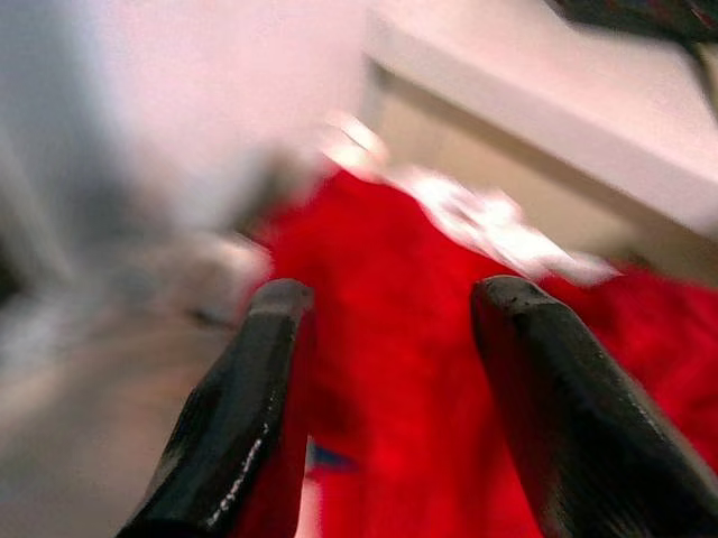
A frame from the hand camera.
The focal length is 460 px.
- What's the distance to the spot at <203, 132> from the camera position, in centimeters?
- 24.7 cm
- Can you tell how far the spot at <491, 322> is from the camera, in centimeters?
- 8.8 cm
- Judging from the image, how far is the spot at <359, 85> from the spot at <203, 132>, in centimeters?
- 15.2 cm
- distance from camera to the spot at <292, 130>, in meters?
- 0.313 m
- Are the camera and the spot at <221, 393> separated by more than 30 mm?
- yes
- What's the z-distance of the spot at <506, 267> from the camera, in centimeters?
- 29.2 cm
